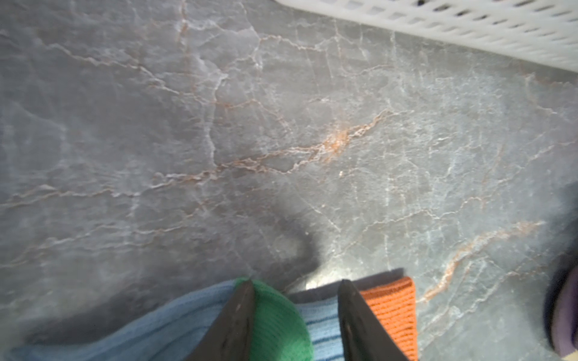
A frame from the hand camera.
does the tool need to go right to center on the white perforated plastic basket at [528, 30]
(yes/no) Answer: Yes
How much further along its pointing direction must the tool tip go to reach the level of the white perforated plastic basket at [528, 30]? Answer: ~4.8 cm
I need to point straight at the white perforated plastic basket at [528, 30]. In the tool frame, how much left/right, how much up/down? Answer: Right by 10.8 cm; up by 10.2 cm
